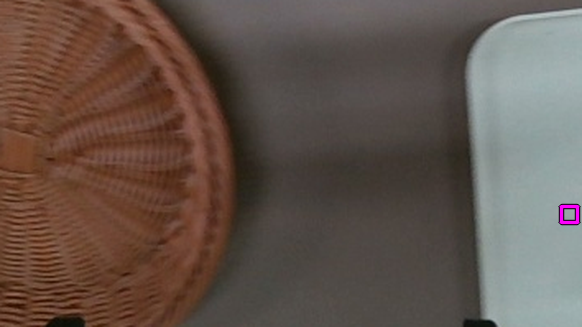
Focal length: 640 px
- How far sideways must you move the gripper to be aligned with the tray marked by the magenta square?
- To be in line with the tray marked by the magenta square, the fingertips should slide 17.7 cm right.
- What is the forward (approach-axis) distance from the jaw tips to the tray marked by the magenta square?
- The forward offset of the tray marked by the magenta square from the gripper's fingertips along the approach axis is 25.8 cm.
